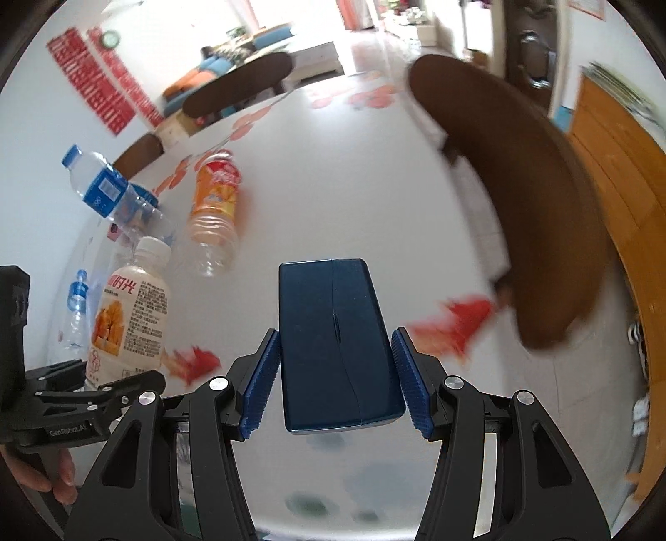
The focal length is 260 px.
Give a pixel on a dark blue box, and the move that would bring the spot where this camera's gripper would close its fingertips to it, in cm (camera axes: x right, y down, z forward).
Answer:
[337, 345], offset (0.0, -0.3, -1.7)

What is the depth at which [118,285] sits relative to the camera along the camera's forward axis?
5.29 inches

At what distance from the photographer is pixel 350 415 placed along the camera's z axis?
9.5 centimetres

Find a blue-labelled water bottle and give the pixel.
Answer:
[112, 195]

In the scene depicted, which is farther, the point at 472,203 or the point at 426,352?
the point at 472,203

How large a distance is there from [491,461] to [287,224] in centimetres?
30.3

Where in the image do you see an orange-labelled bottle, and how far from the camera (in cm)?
(214, 207), 26.8 cm

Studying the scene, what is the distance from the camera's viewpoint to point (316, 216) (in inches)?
10.92

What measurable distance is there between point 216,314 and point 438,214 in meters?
0.254

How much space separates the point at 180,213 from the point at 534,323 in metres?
0.501

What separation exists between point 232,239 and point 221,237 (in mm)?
18

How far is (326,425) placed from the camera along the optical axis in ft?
0.304

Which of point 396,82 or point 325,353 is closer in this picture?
point 325,353

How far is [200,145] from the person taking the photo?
519 millimetres

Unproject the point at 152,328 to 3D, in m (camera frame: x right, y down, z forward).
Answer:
(-0.132, 0.041, 0.147)

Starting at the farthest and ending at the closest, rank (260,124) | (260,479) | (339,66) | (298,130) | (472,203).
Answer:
(339,66) → (260,124) → (298,130) → (472,203) → (260,479)

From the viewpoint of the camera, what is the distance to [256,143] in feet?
1.357

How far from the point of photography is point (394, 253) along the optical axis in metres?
0.229

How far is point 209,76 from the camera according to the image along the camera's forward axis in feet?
8.106

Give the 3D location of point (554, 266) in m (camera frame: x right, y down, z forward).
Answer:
(0.156, -0.004, 0.133)
